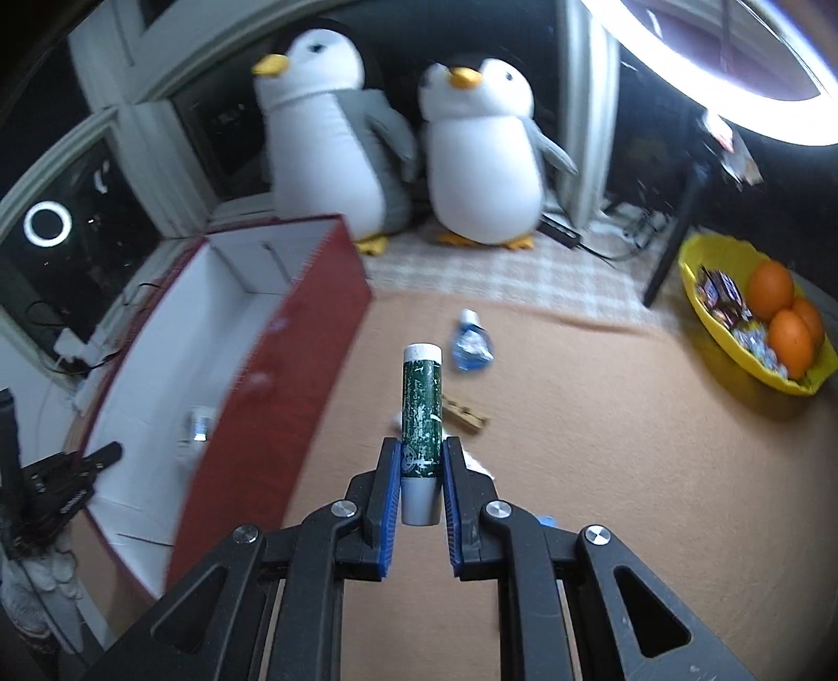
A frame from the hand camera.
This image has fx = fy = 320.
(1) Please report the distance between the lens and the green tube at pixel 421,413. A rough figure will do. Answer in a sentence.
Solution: The camera sees the green tube at pixel 421,413 at a depth of 12 centimetres.
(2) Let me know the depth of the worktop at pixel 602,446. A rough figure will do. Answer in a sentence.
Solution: Seen from the camera, the worktop at pixel 602,446 lies at a depth of 21 centimetres.
